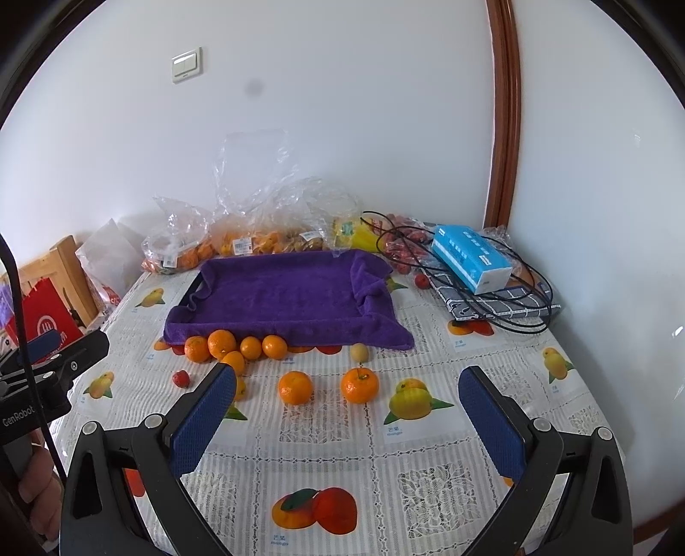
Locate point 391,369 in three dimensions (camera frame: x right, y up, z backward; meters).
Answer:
(0.057, -0.104, -0.334)

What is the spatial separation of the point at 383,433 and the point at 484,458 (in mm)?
119

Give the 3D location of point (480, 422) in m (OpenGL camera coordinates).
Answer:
(0.051, -0.050, -0.082)

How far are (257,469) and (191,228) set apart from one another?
1.510 ft

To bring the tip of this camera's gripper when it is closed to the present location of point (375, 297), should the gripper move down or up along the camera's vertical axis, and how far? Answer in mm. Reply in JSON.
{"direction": "up", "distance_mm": 26}

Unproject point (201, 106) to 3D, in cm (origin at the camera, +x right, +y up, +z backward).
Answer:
(-36.6, 46.2, -46.2)

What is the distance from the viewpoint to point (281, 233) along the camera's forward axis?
58.0 centimetres

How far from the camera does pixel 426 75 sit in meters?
0.457

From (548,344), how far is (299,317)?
16.56 inches

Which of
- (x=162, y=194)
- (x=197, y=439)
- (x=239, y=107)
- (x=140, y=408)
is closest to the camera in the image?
(x=197, y=439)

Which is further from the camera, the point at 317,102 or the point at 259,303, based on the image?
the point at 317,102

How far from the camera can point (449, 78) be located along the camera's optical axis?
457mm

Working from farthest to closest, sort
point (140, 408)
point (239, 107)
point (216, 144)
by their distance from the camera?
point (216, 144) > point (239, 107) > point (140, 408)

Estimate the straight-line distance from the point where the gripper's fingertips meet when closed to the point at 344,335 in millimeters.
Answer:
237

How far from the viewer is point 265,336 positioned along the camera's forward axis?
359 mm

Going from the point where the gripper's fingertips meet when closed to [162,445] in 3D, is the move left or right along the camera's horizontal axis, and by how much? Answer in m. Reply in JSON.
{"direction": "left", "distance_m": 0.056}

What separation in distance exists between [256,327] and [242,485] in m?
0.214

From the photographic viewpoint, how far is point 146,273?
555 mm

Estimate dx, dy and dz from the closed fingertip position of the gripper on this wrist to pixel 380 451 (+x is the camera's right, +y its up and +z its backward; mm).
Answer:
(33, -132, -110)

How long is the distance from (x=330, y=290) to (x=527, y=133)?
613 millimetres

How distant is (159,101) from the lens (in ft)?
1.385

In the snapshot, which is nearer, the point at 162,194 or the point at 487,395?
the point at 487,395

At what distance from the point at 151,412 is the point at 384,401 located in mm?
314

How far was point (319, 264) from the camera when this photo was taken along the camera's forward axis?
52.6cm

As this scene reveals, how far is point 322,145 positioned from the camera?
564 millimetres

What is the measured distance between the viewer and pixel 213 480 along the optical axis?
20.2 cm

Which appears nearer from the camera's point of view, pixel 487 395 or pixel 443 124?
pixel 487 395
